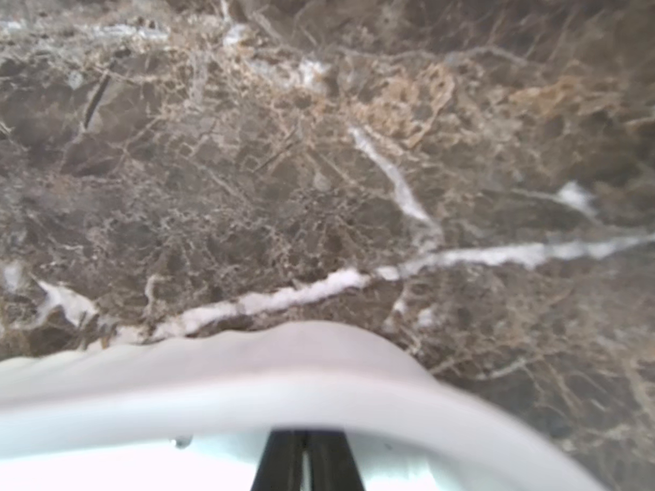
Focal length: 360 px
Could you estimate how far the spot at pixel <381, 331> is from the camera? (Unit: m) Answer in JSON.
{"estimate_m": 0.110}
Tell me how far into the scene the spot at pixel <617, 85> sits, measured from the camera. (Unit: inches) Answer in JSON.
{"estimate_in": 4.2}
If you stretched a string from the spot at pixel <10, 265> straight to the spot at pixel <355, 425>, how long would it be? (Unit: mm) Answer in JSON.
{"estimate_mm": 115}
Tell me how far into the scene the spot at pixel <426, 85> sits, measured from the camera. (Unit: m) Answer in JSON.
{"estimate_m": 0.105}
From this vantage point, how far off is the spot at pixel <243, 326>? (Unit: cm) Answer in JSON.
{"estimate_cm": 11.0}
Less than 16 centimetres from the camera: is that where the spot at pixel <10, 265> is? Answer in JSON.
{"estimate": true}
